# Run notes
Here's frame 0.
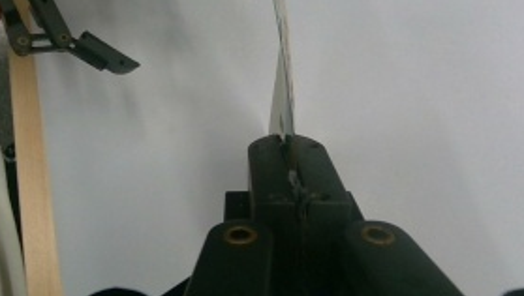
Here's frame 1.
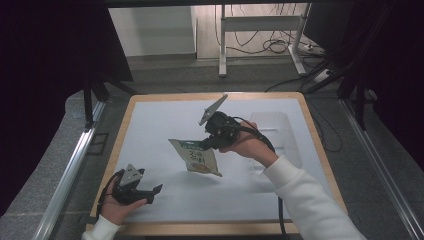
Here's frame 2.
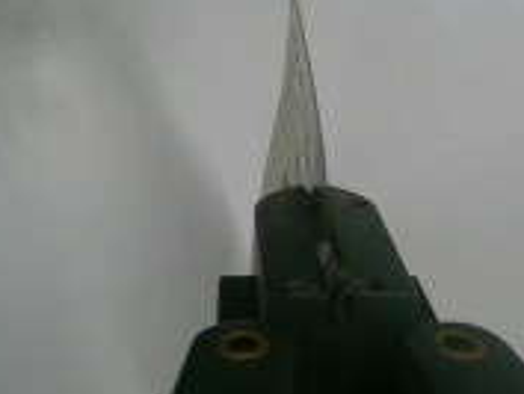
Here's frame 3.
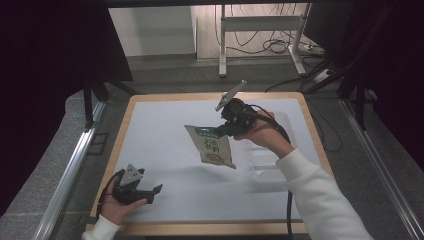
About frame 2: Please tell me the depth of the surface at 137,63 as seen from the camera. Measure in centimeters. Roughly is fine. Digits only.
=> 35
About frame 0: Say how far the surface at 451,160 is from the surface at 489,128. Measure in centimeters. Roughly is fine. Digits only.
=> 4
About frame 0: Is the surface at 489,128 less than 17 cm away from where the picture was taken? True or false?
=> False.
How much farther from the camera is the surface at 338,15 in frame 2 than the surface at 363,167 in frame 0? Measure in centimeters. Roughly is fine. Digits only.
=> 7
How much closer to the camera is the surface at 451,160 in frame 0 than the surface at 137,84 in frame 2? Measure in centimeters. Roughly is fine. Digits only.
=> 5
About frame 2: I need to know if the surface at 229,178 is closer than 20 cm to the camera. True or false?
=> False.
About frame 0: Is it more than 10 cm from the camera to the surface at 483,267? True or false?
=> True.
